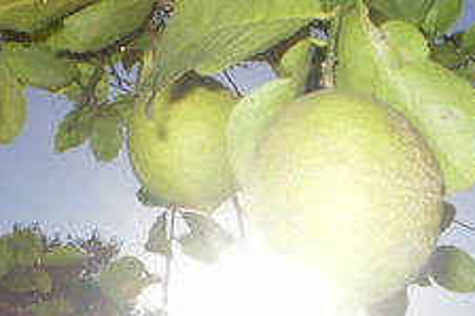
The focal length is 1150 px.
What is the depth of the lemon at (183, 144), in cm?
56.1
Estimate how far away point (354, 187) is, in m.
0.451
